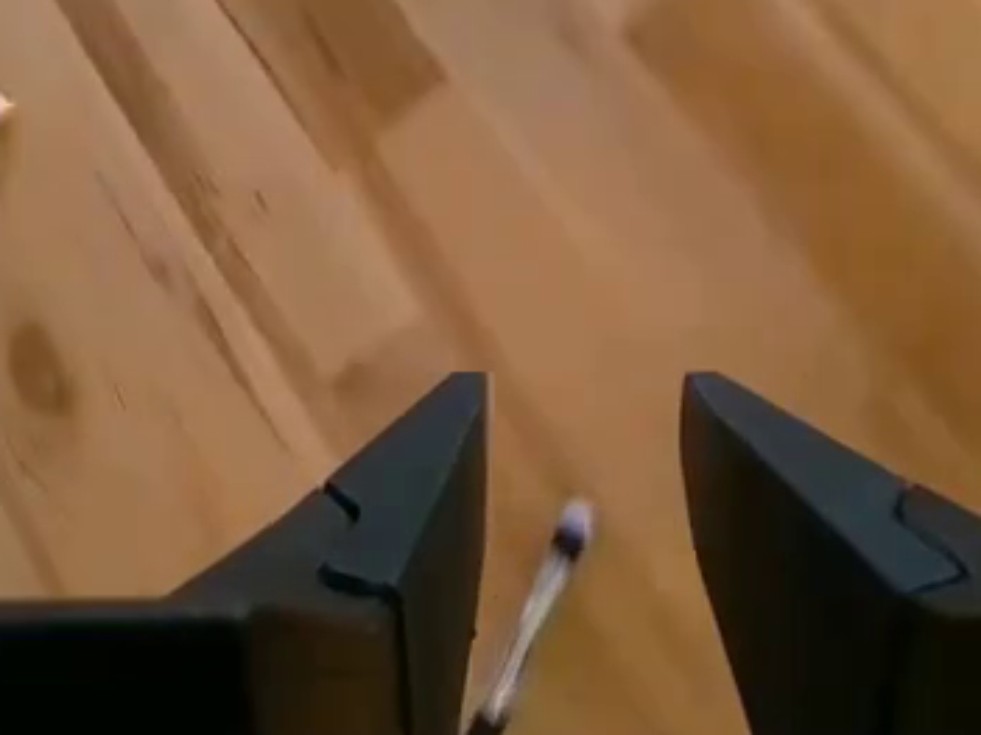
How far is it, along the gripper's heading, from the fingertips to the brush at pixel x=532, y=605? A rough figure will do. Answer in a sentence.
The approach-axis offset between the TCP and the brush at pixel x=532, y=605 is 0.08 metres.
